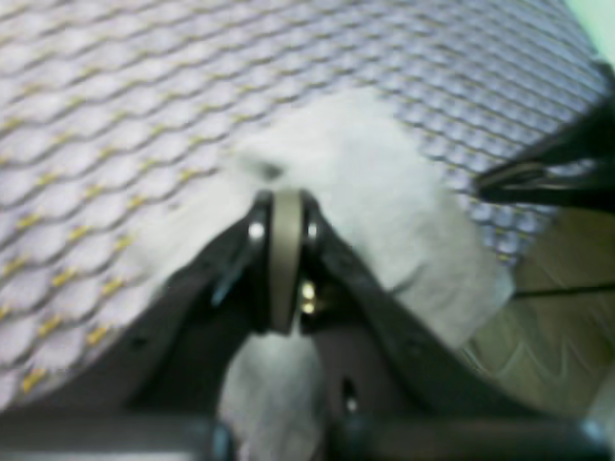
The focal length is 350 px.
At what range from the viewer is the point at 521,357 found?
136.4cm

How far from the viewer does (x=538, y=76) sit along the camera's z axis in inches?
16.70

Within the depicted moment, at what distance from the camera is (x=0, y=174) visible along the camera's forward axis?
0.619 feet

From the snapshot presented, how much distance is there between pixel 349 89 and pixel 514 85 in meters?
0.216

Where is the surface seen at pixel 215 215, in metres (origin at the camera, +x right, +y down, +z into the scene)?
(-0.058, -0.009, 0.213)

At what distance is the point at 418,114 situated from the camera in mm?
328

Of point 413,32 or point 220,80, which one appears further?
point 413,32

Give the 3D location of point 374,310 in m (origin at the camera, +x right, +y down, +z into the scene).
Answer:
(0.014, 0.016, 0.073)

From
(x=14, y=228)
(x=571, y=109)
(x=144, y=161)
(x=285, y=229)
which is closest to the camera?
(x=285, y=229)

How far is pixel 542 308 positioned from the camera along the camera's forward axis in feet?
4.828

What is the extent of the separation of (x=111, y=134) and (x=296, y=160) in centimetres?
12.8

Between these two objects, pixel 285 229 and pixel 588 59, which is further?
pixel 588 59

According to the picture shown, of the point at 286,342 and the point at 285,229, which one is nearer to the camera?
the point at 285,229

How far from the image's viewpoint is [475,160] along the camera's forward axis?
0.345 meters

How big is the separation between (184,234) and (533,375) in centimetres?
157.8

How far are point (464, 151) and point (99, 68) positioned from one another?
31.3 cm

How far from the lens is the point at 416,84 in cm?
33.8

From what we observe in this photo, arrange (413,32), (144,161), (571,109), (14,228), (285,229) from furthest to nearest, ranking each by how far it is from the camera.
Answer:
1. (571,109)
2. (413,32)
3. (144,161)
4. (14,228)
5. (285,229)

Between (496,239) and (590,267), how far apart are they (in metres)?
1.686

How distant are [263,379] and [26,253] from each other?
158 mm

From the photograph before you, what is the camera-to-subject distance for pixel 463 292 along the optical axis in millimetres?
289

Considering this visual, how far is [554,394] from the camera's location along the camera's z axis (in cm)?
138.6

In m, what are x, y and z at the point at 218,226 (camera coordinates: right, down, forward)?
(-0.055, -0.003, 0.212)
